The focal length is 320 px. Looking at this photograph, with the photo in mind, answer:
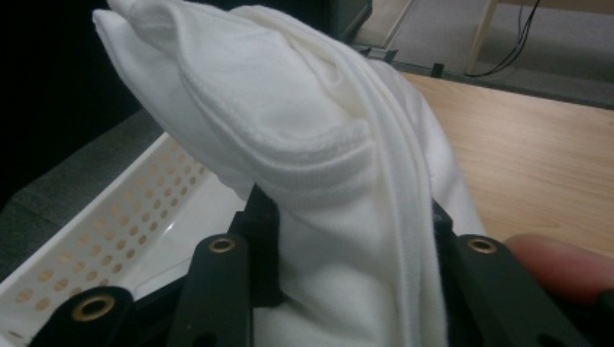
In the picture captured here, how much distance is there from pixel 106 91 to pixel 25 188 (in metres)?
0.500

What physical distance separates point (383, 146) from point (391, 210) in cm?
1.7

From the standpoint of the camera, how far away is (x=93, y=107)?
1071 millimetres

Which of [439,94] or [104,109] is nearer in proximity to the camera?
[439,94]

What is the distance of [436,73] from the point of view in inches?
60.39

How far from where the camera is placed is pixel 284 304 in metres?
0.083

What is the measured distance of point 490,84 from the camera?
1433 mm

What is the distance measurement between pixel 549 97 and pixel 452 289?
166.2 centimetres

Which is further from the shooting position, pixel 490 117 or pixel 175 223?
pixel 490 117

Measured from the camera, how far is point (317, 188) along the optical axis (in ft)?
0.256

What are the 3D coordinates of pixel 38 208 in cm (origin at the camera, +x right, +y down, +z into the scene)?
(-95.2, 12.7, 110.9)

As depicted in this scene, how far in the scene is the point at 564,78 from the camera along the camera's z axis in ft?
4.654

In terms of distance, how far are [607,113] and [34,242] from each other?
1.434 metres

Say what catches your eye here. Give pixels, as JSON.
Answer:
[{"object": "cloth", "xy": [304, 145]}]

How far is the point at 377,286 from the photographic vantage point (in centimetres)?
7.4

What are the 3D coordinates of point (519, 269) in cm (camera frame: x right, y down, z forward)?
(4.4, 2.0, 6.5)

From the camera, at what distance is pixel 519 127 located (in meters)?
0.345

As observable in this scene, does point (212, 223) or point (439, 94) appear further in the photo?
point (439, 94)
